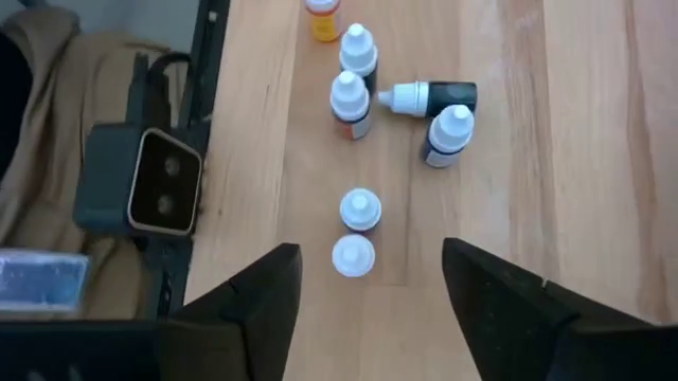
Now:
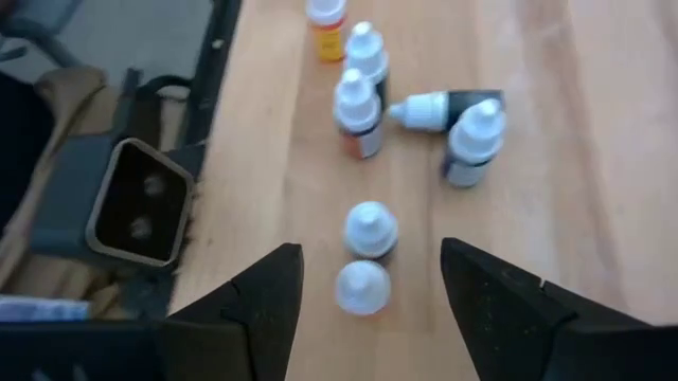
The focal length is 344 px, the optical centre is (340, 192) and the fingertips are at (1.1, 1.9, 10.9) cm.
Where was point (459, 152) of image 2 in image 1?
[436, 144]
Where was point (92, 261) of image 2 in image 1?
[128, 234]
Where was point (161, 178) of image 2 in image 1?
[177, 159]
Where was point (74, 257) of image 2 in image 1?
[113, 231]
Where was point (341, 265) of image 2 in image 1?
[335, 236]
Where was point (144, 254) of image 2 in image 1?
[169, 227]
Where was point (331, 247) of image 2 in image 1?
[325, 216]
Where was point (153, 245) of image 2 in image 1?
[175, 218]
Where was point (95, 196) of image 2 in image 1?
[131, 182]
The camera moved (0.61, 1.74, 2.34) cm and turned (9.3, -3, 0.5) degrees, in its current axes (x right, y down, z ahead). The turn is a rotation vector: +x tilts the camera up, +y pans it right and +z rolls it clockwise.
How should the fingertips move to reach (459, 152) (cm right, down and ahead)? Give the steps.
Match in image 1: (436, 144)
Lens distortion: small
Without the rotation = (436, 144) rotated by (-9.3, 3, -0.5) degrees = (455, 199)
Parallax in y = 199 - 152 = 47 px
Pixels from centre = 199 - 192 = 7 px
Depth = (focal length × move down - pixels from centre × move ahead) / parallax = (344 × 1.74 - 7 × 2.34) / 47 = (598.56 - 16.38) / 47 = 582.18 / 47 = 12.4 cm
Right of the camera = (x - centre x) × depth / focal length = (459 - 340) × 12.4 / 344 = 4.3 cm
Down from the camera = (y - centre y) × depth / focal length = (152 - 192) × 12.4 / 344 = -1.4 cm
From the fingertips = (right, down, depth) - fingertips = (4.3, -1.4, 12.4) - (1.1, 1.9, 10.9) = (3.2, -3.3, 1.5) cm
Is that point where the fingertips would close? no
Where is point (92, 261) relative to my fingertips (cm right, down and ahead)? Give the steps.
Match in image 1: (128, 234)
Lens distortion: small
Without the rotation = (128, 234) rotated by (-9.3, 3, -0.5) degrees = (146, 292)
Parallax in x = 146 - 92 = 54 px
Pixels from centre = 146 - 340 = -194 px
Depth = (focal length × move right - pixels from centre × move ahead) / parallax = (344 × 0.61 - (-194) × 2.34) / 54 = (209.84 - (-453.96)) / 54 = 663.8 / 54 = 12.3 cm
Right of the camera = (x - centre x) × depth / focal length = (92 - 340) × 12.3 / 344 = -8.9 cm
Down from the camera = (y - centre y) × depth / focal length = (261 - 192) × 12.3 / 344 = 2.5 cm
From the fingertips = (right, down, depth) - fingertips = (-8.9, 2.5, 12.3) - (1.1, 1.9, 10.9) = (-10.0, 0.6, 1.4) cm
Is that point where the fingertips would close? no
